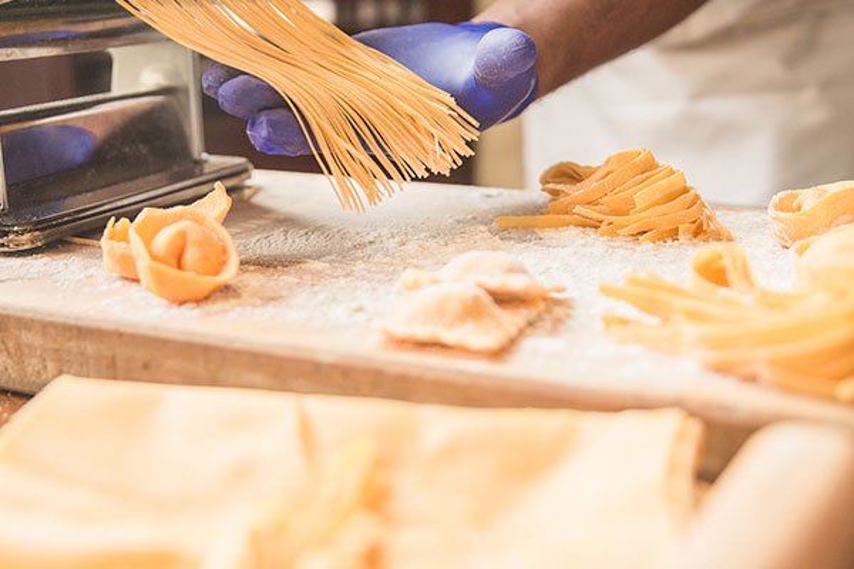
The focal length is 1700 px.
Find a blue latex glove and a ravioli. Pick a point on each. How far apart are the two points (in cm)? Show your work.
Blue latex glove: pixel (419, 49), depth ≈ 102.8 cm
Ravioli: pixel (484, 276), depth ≈ 79.0 cm
Offset across the image ≈ 14.3 cm
Depth offset = 102.8 - 79.0 = 23.8 cm
Distance = √(offset across the image² + depth offset²) = √(14.3² + 23.8²) = 27.8 cm
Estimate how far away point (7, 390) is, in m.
0.816
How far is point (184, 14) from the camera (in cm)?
89.9
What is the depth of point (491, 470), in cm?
64.1
